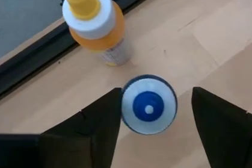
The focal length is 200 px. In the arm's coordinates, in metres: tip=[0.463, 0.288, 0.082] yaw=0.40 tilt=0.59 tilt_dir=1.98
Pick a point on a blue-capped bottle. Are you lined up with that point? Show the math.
Blue-capped bottle: pixel (148, 105)
Where the gripper would land: (158, 97)
Gap right in the picture ≈ -0.006 m
Gap up in the picture ≈ -0.004 m
Picture right, in the arm's axes = (cos(yaw), sin(yaw)) = (cos(0.40), sin(0.40)) = (0.921, 0.389)
Picture up, in the arm's axes = (-sin(yaw), cos(yaw)) = (-0.389, 0.921)
Move = gap right × picture right + gap up × picture up = -0.006 × (0.921, 0.389) + (-0.004) × (-0.389, 0.921) = (-0.004, -0.006) m
Goal = tip + move = (0.463, 0.288) + (-0.004, -0.006) = (0.459, 0.282) m
Distance to move = √((-0.004)² + (-0.006)²) = 0.007 m
Lined up (within 0.02 m)? 0.007 < 0.02, so yes
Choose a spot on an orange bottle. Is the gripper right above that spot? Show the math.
Orange bottle: pixel (94, 18)
Where the gripper would land: (158, 97)
Gap right in the picture ≈ -0.033 m
Gap up in the picture ≈ 0.039 m
Picture right, in the arm's axes = (cos(yaw), sin(yaw)) = (cos(0.40), sin(0.40)) = (0.921, 0.389)
Picture up, in the arm's axes = (-sin(yaw), cos(yaw)) = (-0.389, 0.921)
Move = gap right × picture right + gap up × picture up = -0.033 × (0.921, 0.389) + 0.039 × (-0.389, 0.921) = (-0.046, 0.023) m
Goal = tip + move = (0.463, 0.288) + (-0.046, 0.023) = (0.417, 0.311) m
Distance to move = √((-0.046)² + 0.023²) = 0.051 m
Lined up (within 0.02 m)? 0.051 ≥ 0.02, so no
